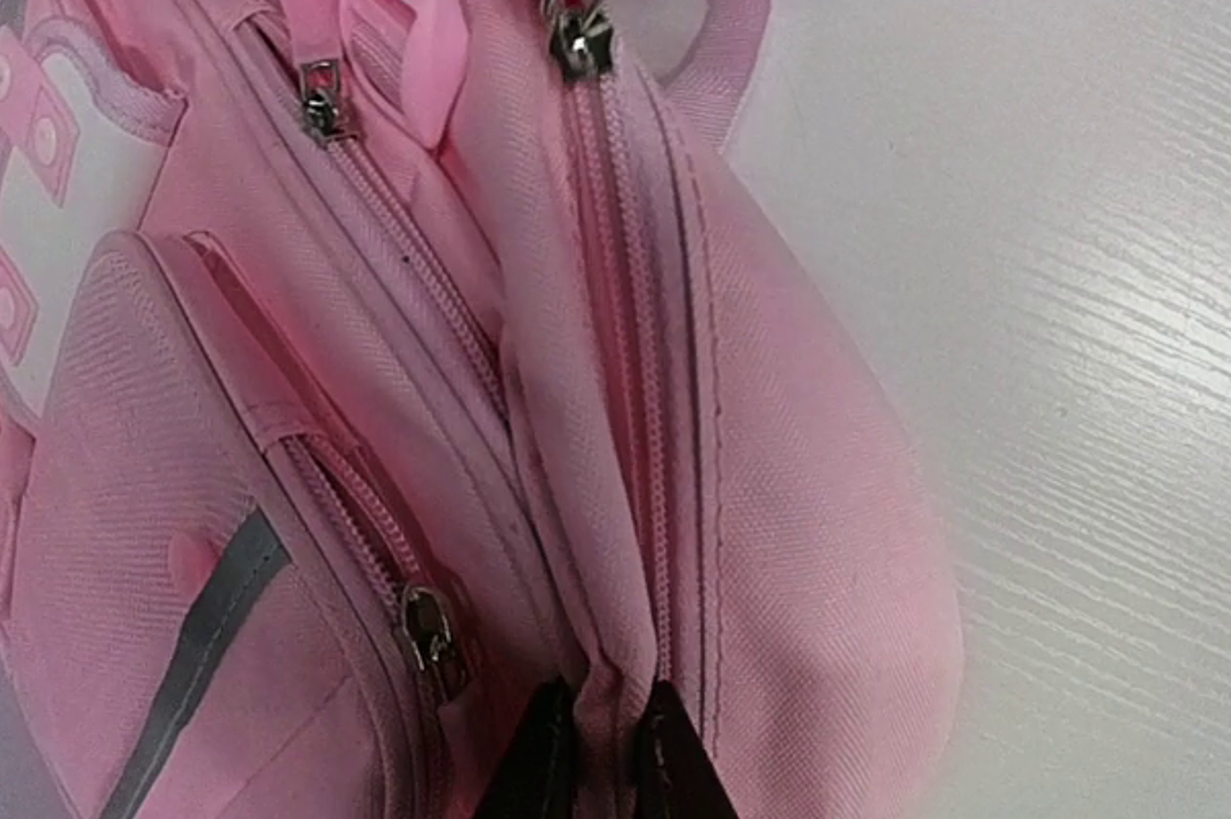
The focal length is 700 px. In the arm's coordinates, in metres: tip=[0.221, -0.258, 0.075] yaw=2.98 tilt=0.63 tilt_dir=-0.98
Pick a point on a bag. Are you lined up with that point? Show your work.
Bag: pixel (429, 430)
Spot straight below the gripper: (762, 560)
Offset right in the image ≈ -0.026 m
Offset up in the image ≈ 0.040 m
Image right, in the arm's axes = (cos(yaw), sin(yaw)) = (cos(2.98), sin(2.98)) = (-0.987, 0.161)
Image up, in the arm's axes = (-sin(yaw), cos(yaw)) = (-0.161, -0.987)
Move = offset right * image right + offset up * image up = -0.026 * (-0.987, 0.161) + 0.040 * (-0.161, -0.987) = (0.019, -0.044) m
Target = tip + move = (0.221, -0.258) + (0.019, -0.044) = (0.240, -0.302) m
Distance to move = sqrt(0.019^2 + (-0.044)^2) = 0.048 m
Lined up (within 0.02 m)? 0.048 >= 0.02, so no
